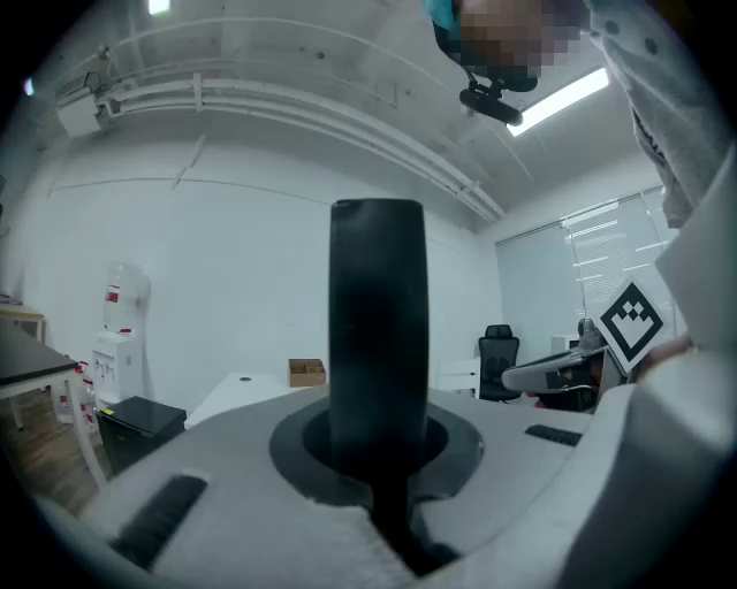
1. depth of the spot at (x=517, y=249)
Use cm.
203.4 centimetres
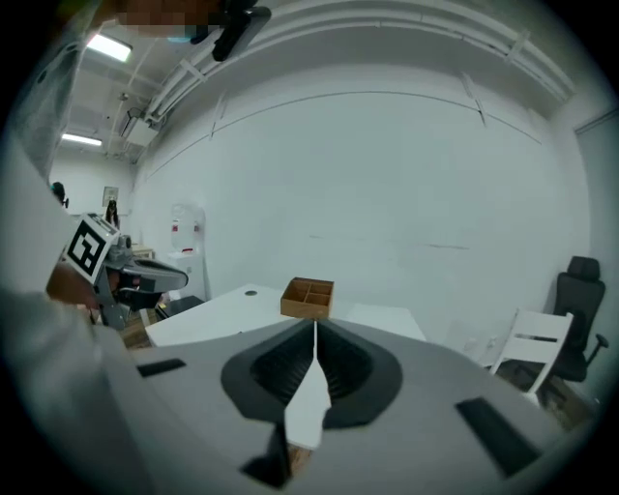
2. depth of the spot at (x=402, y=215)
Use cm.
76.9 centimetres
